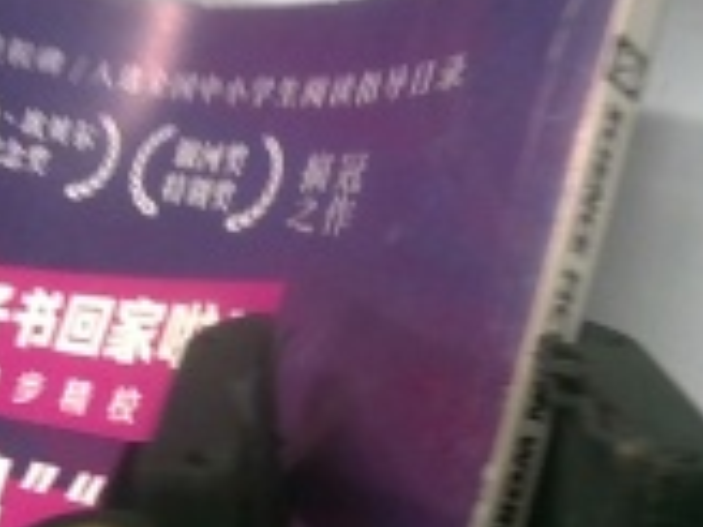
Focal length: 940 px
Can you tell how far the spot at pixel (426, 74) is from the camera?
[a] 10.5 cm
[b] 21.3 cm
a
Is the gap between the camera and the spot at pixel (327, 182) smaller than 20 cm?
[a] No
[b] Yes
b
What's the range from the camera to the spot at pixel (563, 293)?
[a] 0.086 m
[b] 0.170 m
a
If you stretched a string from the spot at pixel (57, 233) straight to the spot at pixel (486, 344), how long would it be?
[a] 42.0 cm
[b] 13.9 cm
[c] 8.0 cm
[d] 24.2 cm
c
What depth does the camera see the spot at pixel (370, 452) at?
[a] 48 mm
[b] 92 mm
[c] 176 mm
b
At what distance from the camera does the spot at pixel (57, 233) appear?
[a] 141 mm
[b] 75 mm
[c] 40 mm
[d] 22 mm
a
